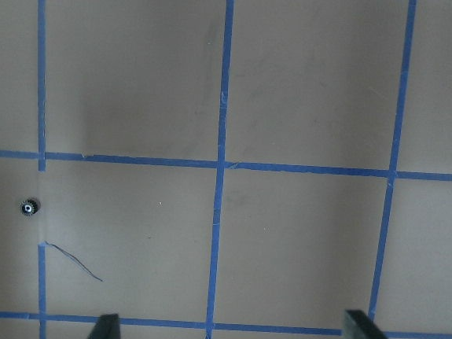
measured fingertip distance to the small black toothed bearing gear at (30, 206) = 17 in
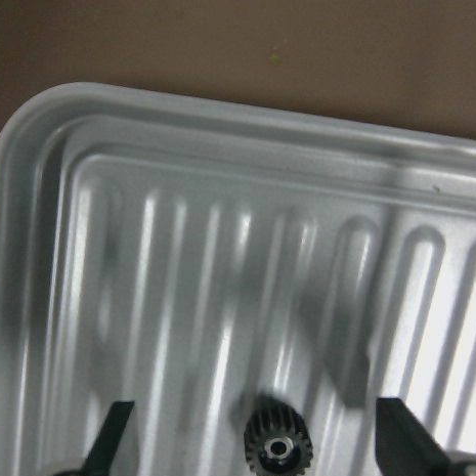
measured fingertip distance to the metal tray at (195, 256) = 2 in
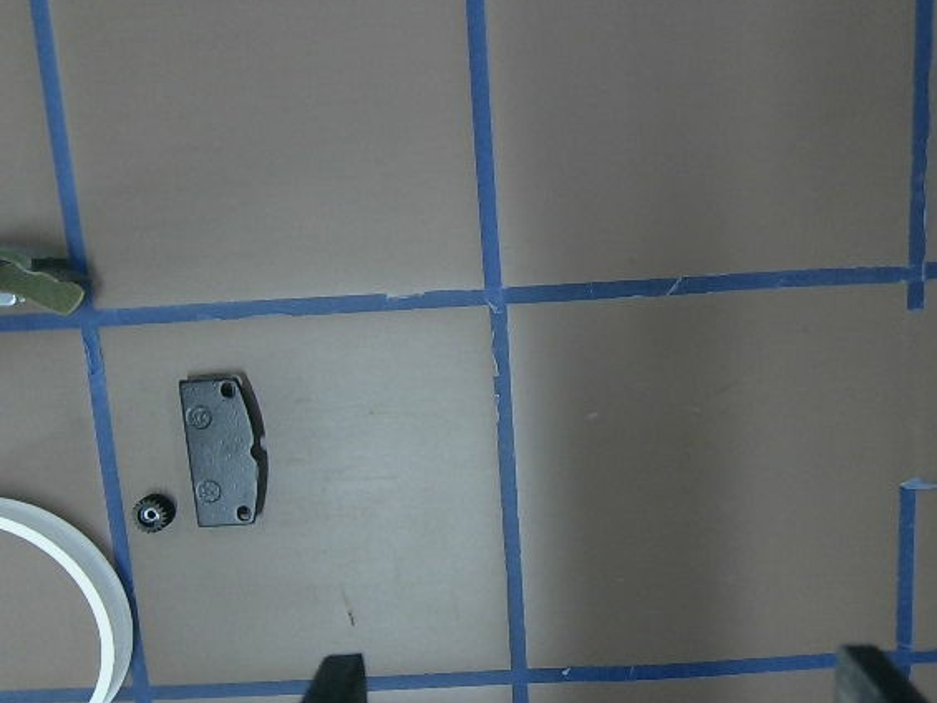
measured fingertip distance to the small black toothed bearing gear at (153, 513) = 15 in
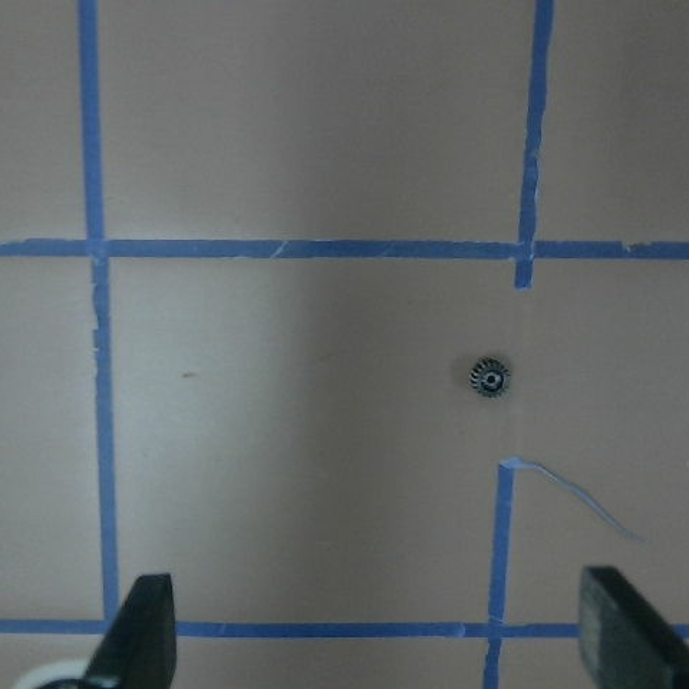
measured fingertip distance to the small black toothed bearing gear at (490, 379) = 10 in
